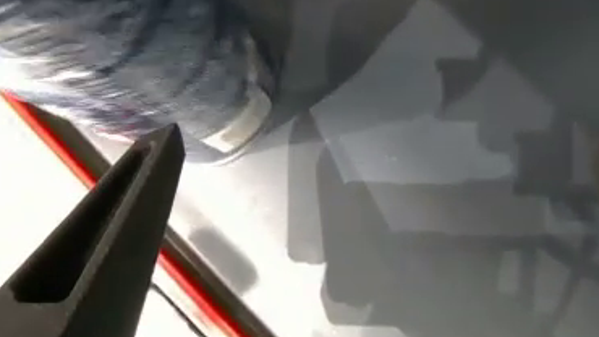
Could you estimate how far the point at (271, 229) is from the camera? around 218mm
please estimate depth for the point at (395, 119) around 218mm
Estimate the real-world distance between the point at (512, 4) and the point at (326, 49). around 83mm
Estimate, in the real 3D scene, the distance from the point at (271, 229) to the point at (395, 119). around 69mm
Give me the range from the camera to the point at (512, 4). around 219mm
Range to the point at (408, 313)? around 206mm
